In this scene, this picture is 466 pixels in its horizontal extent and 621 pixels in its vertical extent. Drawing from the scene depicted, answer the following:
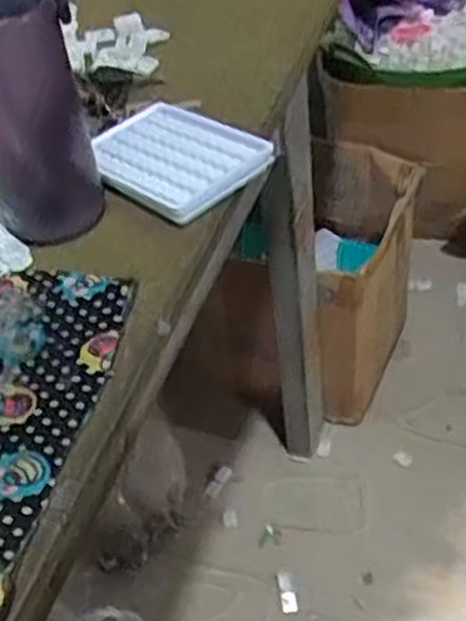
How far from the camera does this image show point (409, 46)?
57.73 inches

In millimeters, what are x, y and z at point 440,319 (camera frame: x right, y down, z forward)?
(366, 19, 1446)

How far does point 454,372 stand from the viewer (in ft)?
4.39

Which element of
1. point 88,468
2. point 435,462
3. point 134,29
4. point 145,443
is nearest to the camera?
point 88,468

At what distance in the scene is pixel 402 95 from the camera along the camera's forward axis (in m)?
1.50

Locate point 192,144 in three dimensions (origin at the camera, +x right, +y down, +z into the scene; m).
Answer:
(-0.031, -0.123, 0.616)

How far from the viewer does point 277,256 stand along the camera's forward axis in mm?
1058

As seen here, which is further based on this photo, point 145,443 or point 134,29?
point 145,443

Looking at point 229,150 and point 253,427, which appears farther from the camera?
point 253,427

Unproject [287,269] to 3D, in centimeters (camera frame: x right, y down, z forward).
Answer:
(7.2, -5.2, 107.9)

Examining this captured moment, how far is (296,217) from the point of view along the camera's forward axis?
99.2 centimetres

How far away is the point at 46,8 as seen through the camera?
490 mm

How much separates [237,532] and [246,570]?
0.07 metres

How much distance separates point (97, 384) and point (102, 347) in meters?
0.03

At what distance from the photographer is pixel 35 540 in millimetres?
382

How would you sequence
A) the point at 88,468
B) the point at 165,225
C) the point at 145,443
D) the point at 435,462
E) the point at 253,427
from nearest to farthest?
the point at 88,468, the point at 165,225, the point at 145,443, the point at 435,462, the point at 253,427

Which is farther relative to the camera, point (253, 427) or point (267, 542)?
point (253, 427)

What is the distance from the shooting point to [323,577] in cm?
110.9

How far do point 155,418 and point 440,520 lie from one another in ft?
1.41

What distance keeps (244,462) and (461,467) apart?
12.99 inches

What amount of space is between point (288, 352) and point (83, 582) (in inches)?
17.65

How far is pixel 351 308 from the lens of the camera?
1.16 metres

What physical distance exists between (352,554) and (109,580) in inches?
13.73
